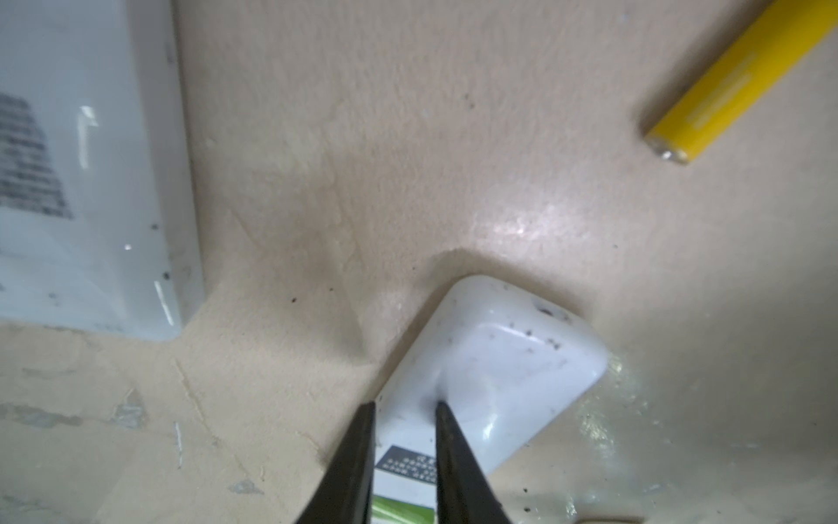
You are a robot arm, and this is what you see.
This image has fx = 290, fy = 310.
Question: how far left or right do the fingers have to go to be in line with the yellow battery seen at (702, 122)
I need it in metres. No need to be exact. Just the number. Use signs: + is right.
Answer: 0.06

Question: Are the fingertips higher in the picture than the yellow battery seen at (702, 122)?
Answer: no

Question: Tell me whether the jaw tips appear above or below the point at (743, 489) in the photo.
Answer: above

